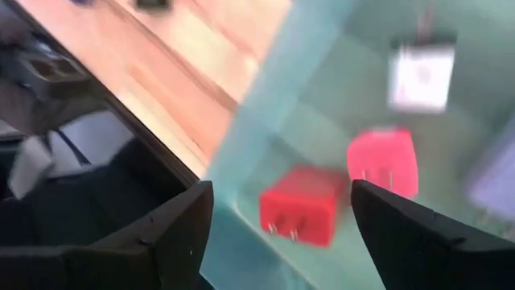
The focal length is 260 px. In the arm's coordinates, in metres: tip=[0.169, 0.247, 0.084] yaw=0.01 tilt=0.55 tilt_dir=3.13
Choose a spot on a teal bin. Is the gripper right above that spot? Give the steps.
Teal bin: at (265, 96)
Where the gripper would land: (348, 131)
Offset right in the picture ~ -0.068 m
Offset up in the picture ~ 0.020 m
Picture right, in the arm's axes = (cos(yaw), sin(yaw)) = (cos(0.01), sin(0.01)) = (1.000, 0.010)
Picture up, in the arm's axes = (-sin(yaw), cos(yaw)) = (-0.010, 1.000)
Move = offset right * picture right + offset up * picture up = -0.068 * (1.000, 0.010) + 0.020 * (-0.010, 1.000) = (-0.068, 0.019) m
New position = tip + move = (0.169, 0.247) + (-0.068, 0.019) = (0.101, 0.266) m
Distance to move = sqrt((-0.068)**2 + 0.019**2) = 0.071 m
Lined up (within 0.02 m)? 0.071 >= 0.02, so no
